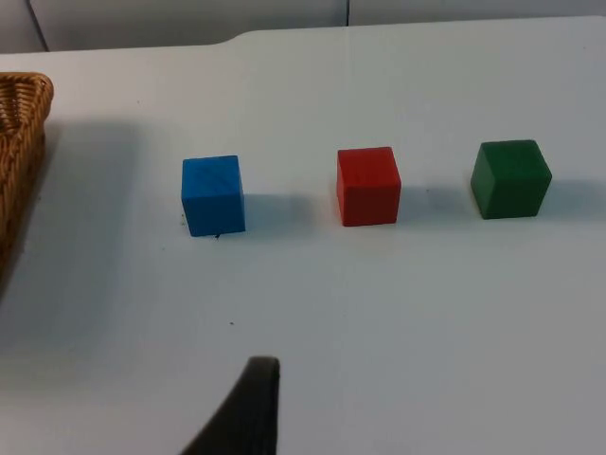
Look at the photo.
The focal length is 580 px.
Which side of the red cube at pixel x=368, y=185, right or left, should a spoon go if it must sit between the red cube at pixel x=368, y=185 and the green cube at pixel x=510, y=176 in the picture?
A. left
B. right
B
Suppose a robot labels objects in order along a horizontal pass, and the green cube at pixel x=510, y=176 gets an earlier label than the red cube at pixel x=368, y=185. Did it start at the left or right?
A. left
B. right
B
